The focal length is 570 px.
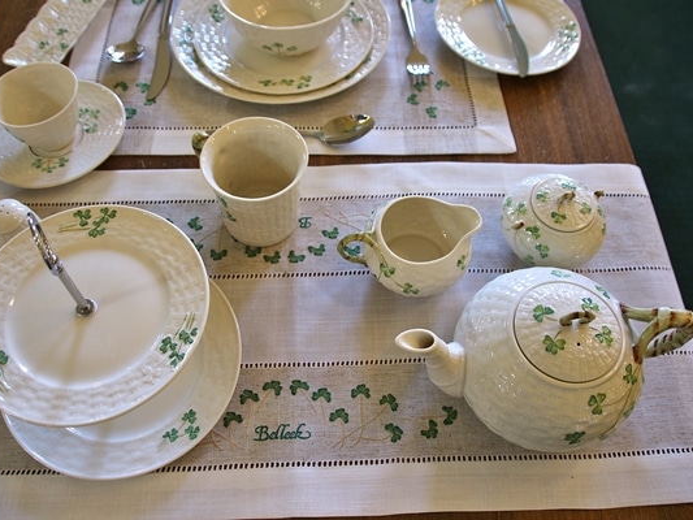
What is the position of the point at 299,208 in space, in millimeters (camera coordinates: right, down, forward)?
(-65, -71, 781)

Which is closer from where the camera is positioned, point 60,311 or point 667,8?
point 60,311

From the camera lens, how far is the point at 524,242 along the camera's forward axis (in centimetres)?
69

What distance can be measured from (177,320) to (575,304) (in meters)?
0.39

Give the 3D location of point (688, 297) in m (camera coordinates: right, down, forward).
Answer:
(0.76, 0.08, 1.29)

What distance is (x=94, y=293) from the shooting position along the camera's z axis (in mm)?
579

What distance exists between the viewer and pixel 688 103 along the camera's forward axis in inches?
62.0

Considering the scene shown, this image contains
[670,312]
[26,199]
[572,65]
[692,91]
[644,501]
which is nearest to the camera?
[670,312]

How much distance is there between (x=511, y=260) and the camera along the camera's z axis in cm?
75

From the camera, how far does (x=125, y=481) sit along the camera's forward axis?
1.94 feet

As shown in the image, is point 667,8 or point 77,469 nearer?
point 77,469

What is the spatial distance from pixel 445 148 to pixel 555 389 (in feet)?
1.40

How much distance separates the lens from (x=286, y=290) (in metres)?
0.72

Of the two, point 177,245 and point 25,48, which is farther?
point 25,48

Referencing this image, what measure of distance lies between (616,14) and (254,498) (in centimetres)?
176

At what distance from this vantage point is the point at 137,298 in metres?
0.58

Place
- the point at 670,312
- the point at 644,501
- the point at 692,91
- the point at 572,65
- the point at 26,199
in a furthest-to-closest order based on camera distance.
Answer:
1. the point at 692,91
2. the point at 572,65
3. the point at 26,199
4. the point at 644,501
5. the point at 670,312

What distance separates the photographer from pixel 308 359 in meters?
0.67

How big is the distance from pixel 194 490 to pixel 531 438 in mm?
348

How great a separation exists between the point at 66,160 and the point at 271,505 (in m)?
0.54

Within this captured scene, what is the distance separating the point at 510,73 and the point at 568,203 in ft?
1.01

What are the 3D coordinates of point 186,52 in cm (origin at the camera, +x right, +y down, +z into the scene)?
(-25, -32, 88)

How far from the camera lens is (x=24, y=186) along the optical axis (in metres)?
0.76
